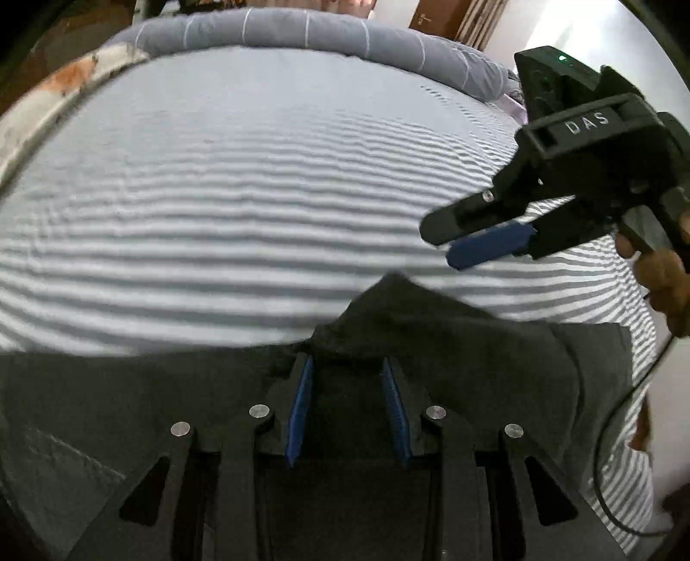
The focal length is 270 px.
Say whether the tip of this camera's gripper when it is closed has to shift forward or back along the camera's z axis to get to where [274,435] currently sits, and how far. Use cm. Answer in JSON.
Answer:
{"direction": "back", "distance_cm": 6.2}

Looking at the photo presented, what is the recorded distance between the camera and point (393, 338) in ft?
0.480

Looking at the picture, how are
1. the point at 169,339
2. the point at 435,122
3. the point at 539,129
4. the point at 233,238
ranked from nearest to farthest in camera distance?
the point at 539,129, the point at 169,339, the point at 233,238, the point at 435,122

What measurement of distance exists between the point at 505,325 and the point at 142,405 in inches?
9.20

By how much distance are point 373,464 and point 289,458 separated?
6.3cm

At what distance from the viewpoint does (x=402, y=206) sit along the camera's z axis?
0.739ft

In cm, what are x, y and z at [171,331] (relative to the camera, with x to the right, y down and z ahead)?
(-9.5, 2.2, 12.2)

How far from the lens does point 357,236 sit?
19.1 centimetres

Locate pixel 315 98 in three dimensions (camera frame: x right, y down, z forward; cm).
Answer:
(-4.4, -28.5, 31.6)

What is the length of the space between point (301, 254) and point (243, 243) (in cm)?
4.0

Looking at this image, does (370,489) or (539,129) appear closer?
(539,129)

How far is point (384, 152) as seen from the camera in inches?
10.63

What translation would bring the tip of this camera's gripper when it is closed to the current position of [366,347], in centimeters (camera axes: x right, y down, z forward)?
(1.2, -0.5, 0.8)

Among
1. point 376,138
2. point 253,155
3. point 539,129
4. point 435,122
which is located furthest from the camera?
point 435,122

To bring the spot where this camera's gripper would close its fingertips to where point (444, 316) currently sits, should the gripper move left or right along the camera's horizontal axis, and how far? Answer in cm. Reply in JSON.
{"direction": "right", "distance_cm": 6.4}

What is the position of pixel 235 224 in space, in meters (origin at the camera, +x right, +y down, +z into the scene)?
(-0.076, -0.046, 0.169)

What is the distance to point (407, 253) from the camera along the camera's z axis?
0.197 meters

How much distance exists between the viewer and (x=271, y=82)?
328mm

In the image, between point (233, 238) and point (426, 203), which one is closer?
point (233, 238)

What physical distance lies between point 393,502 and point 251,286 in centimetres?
14.0

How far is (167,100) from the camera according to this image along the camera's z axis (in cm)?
24.8

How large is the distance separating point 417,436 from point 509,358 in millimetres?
129

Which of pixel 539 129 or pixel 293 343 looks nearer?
pixel 539 129

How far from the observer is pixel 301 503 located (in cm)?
8.8

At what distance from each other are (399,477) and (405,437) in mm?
57

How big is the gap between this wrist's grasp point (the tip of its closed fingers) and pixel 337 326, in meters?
0.021

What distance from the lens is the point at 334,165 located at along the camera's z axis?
0.231m
